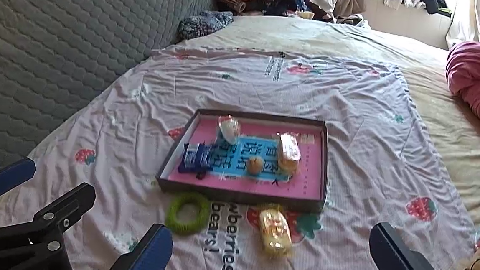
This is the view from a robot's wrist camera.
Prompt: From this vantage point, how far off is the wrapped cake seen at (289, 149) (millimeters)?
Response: About 500 mm.

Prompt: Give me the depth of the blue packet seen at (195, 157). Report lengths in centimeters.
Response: Close to 48.6 cm.

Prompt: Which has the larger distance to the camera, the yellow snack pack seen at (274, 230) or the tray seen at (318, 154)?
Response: It's the tray.

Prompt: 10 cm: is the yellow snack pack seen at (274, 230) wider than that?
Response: No

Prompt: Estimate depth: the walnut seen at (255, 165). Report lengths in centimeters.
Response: Maybe 47.3 cm.

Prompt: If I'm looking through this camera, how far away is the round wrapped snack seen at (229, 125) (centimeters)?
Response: 52.2 cm, roughly.

